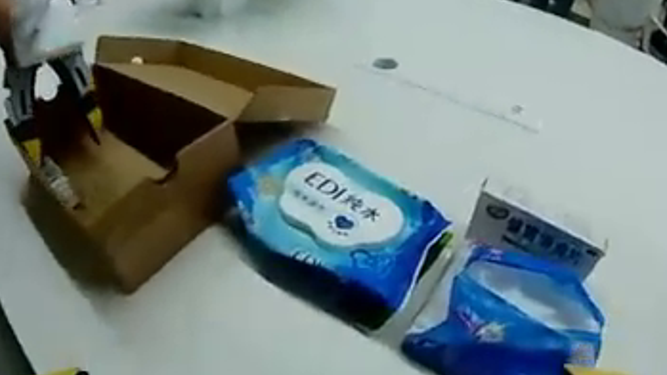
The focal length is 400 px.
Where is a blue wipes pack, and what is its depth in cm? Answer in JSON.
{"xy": [346, 240], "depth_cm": 30.7}
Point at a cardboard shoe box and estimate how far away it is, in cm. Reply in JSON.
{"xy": [148, 182], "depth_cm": 29.2}
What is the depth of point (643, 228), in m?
0.34
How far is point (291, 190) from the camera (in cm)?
34.6
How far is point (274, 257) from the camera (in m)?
0.34
